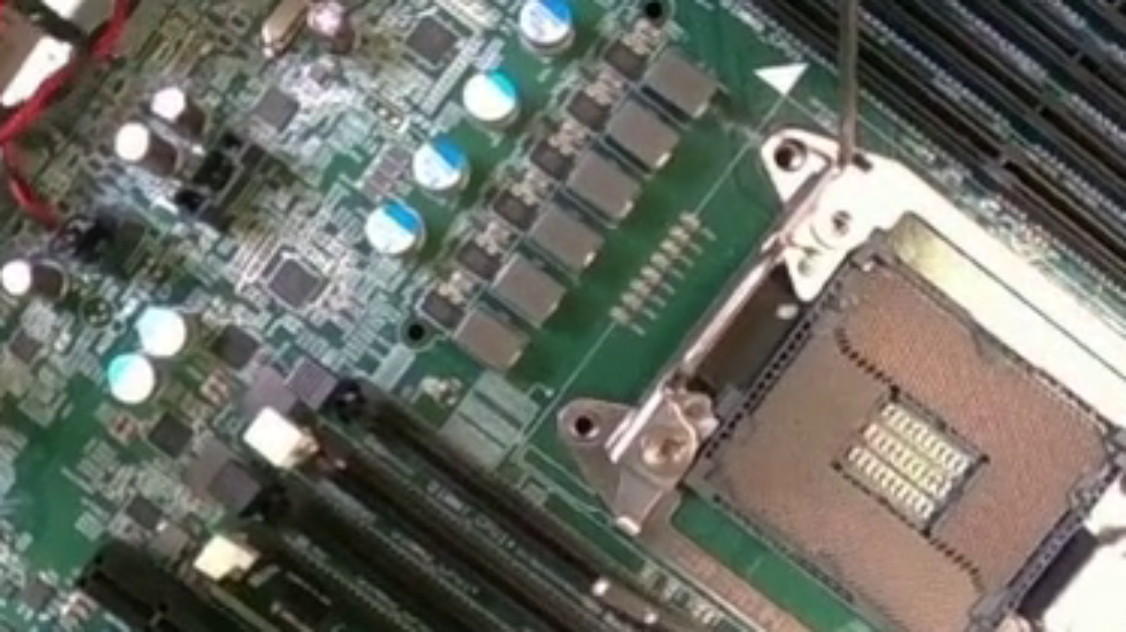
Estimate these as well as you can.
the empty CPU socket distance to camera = 0.202 m
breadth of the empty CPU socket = 0.058 m
